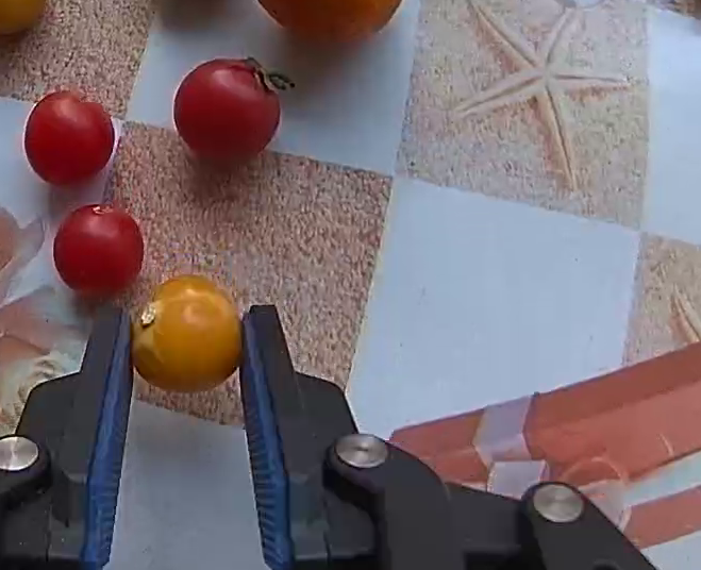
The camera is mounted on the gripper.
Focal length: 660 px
The estimated depth of point (47, 255) from the camera is 14 cm.
How much farther point (309, 329) is than point (326, 486) from the camera: 7 cm.
Weighing point (524, 123) against point (388, 3) for camera distance, the nearer is point (388, 3).
Point (405, 405) is at a depth of 15 cm.
Taking depth into account, point (326, 486) and point (309, 329) are 7 cm apart.
